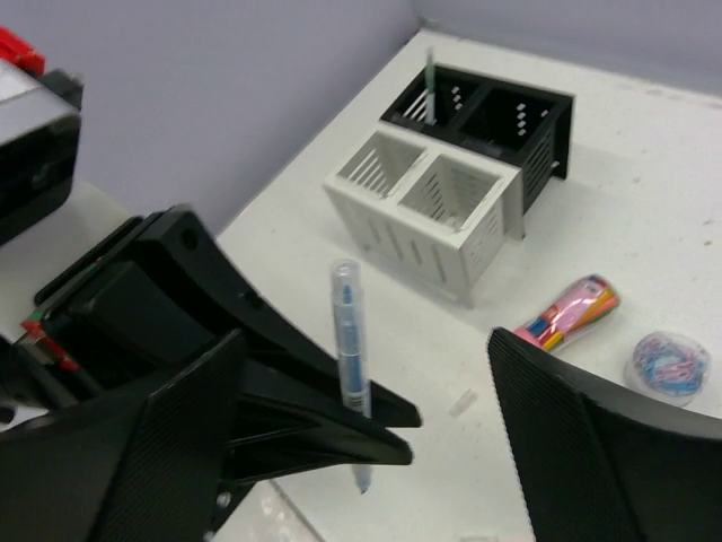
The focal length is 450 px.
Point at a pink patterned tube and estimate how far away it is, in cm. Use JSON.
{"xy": [568, 311], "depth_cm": 43.6}
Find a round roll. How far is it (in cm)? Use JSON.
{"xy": [667, 366], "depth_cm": 38.3}
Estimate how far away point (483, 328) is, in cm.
49.9
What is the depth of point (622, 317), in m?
0.458
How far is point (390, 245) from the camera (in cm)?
51.6
